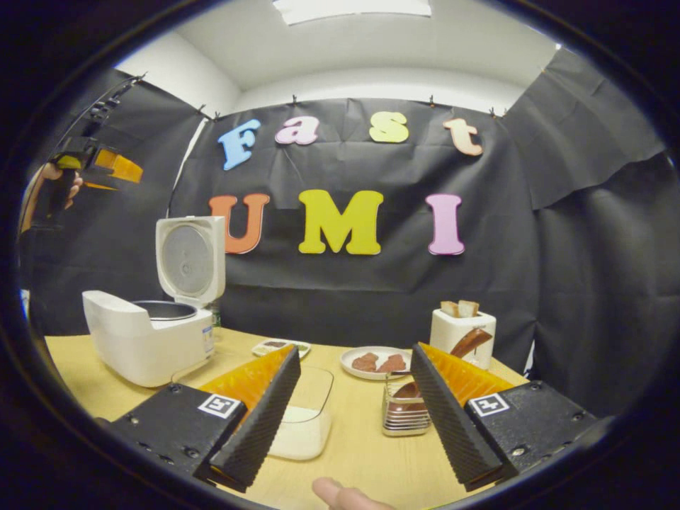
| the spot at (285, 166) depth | 38.9 in |
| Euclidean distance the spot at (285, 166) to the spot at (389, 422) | 43.8 in |
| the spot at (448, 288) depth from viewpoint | 34.3 in |
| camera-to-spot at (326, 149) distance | 39.0 in |
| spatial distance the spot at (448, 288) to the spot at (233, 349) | 33.5 in |
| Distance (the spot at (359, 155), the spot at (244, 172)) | 22.4 in |
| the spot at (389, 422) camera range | 8.8 in |
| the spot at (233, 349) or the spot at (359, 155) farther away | the spot at (359, 155) |
